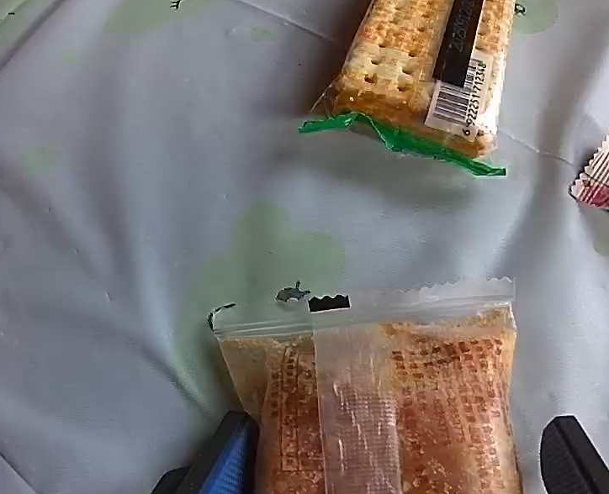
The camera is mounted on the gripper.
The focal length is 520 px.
<question>Which one is more distant from the lens: pixel (574, 5) or pixel (157, 239)? Reply in plain English.</question>
<answer>I think pixel (574, 5).</answer>
<question>Q: distance between pixel (340, 241) and pixel (215, 353)? Round it. Reply in plain English.</question>
<answer>They're about 4 cm apart.</answer>
<question>Say the depth of the orange packet near (385, 478). Round it. Reply in plain English.</question>
<answer>It's about 10 cm away.</answer>
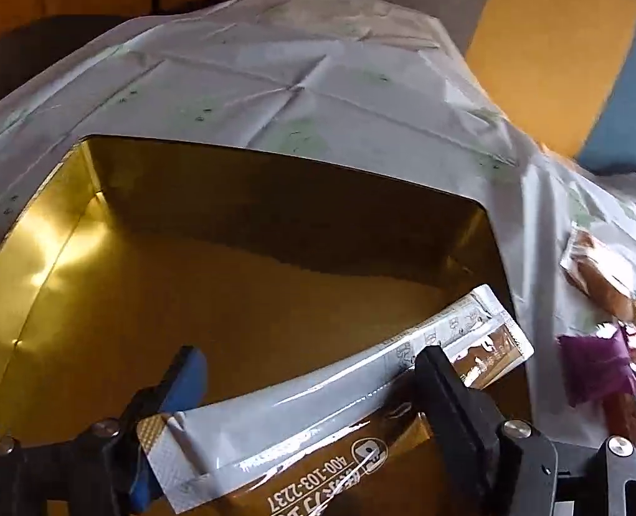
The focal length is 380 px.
<question>Which one is more distant from the lens: the long gold-and-silver snack packet near (311, 438) or the open gold-lined box near (61, 251)? Reply in plain English.</question>
<answer>I think the open gold-lined box.</answer>
<question>Q: distance between the long gold-and-silver snack packet near (311, 438) and the open gold-lined box near (61, 251)? Round it. Reply in plain English.</question>
<answer>They're about 21 cm apart.</answer>
<question>Say the depth of pixel (534, 265). Round it. Reply in plain English.</question>
<answer>It's about 27 cm away.</answer>
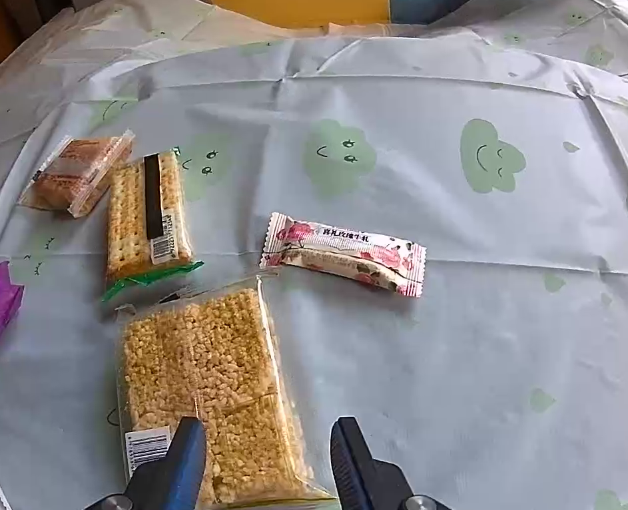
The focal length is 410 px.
<question>Which one is more distant from the lens: pixel (74, 181) or pixel (88, 371)? Reply in plain English.</question>
<answer>I think pixel (74, 181).</answer>
<question>Q: distance between pixel (13, 423) and pixel (179, 329)? Round it. Reply in plain English.</question>
<answer>They're about 12 cm apart.</answer>
<question>Say the depth of pixel (475, 128). Round it. Reply in plain English.</question>
<answer>It's about 26 cm away.</answer>
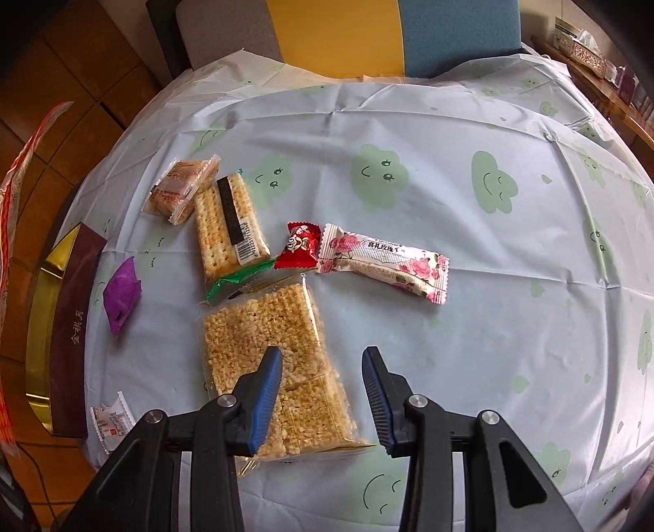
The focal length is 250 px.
<question>Which one is more distant from the lens: the small biscuit packet near (182, 188) or the purple packet near (121, 293)? Reply in plain English.</question>
<answer>I think the small biscuit packet.</answer>
<question>Q: distance between the small biscuit packet near (182, 188) and the cloth near (490, 307)? Round it. Reply in plain English.</question>
<answer>They're about 26 cm apart.</answer>
<question>Say the depth of the red candy near (300, 245). Round it. Reply in plain English.</question>
<answer>It's about 16 cm away.</answer>
